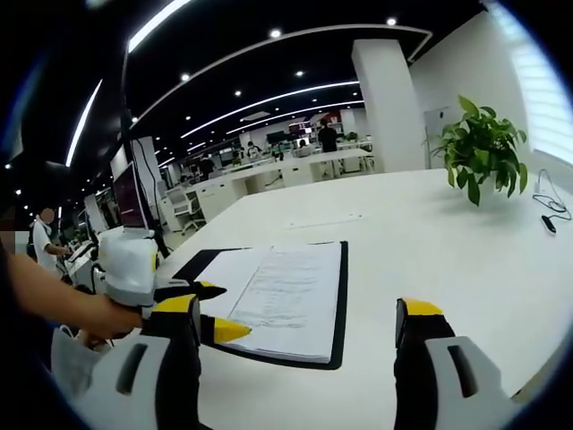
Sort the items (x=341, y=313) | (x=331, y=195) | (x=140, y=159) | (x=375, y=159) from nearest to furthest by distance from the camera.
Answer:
1. (x=341, y=313)
2. (x=331, y=195)
3. (x=375, y=159)
4. (x=140, y=159)

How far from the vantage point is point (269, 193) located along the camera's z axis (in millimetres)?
1163

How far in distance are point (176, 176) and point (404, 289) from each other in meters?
6.340

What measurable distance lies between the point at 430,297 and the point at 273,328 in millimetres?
257

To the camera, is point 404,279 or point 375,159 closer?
point 404,279

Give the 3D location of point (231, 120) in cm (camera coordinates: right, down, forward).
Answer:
(-198.0, -315.2, 517.4)

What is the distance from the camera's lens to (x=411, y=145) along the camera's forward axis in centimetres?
224.8

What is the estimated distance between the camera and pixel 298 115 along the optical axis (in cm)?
543.3

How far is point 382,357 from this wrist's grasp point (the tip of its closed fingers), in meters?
0.166

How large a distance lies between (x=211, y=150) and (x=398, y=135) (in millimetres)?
5287

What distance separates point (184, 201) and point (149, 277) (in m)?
3.292

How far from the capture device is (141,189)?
18.99 inches

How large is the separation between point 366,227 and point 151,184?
16.011 feet

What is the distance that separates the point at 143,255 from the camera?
0.517 feet

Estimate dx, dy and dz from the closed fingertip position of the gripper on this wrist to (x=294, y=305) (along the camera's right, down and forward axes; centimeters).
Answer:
(-0.4, 8.2, 16.8)

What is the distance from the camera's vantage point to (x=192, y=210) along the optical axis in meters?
2.908

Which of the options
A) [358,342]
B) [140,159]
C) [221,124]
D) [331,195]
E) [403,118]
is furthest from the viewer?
[221,124]

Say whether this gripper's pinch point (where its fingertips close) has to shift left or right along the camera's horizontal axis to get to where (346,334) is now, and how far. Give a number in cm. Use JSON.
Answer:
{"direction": "right", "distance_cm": 7.0}

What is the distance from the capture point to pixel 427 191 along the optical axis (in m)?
0.632

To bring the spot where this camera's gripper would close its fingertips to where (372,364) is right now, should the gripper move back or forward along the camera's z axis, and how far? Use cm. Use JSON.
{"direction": "forward", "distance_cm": 4.6}

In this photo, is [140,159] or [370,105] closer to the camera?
[370,105]

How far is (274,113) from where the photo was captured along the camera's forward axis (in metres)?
5.316

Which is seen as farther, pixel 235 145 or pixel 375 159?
pixel 235 145

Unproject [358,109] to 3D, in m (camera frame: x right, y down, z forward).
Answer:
(2.146, -3.661, 5.259)

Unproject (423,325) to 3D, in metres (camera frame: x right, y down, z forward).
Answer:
(0.088, 0.071, 0.090)

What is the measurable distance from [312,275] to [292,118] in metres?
6.041

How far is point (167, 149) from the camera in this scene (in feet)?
15.267
